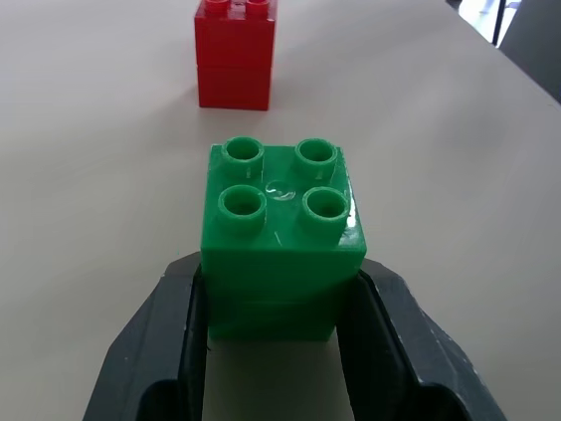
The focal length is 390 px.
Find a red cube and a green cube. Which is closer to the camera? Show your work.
Red cube: at (234, 54), depth ≈ 16.8 cm
Green cube: at (281, 239), depth ≈ 7.7 cm
Compare the depths: 7.7 < 16.8
Answer: green cube
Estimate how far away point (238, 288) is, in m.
0.086
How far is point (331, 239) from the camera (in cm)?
7.6
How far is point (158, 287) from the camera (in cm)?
7.7
